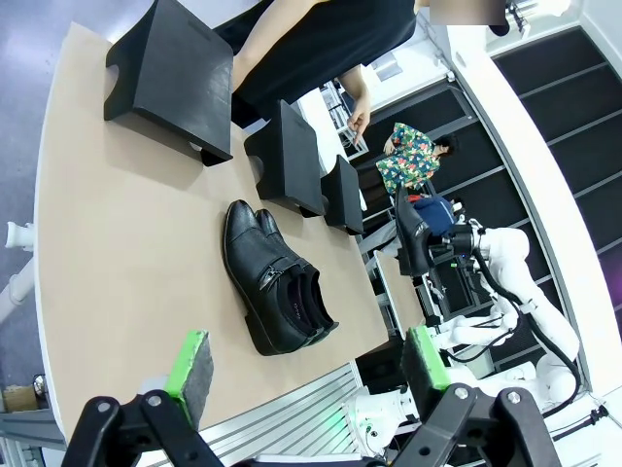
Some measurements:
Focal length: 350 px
**Now determine: the point at (x=292, y=294) or the stand located at (x=342, y=193), which is farther from the camera?**
stand located at (x=342, y=193)

**checking depth order, the point at (x=324, y=397) or the point at (x=573, y=28) nearer the camera?**
point at (x=324, y=397)

**Estimate the distance from the camera to the point at (x=501, y=71). Use m.**
3.86

**Find out if the point at (x=532, y=168) is farther than 2 meters from the camera**
yes

**Say the depth of the point at (x=349, y=300). Use m.**
1.02

**What's the depth of the point at (x=484, y=145) in this frame? Use m.**
4.15

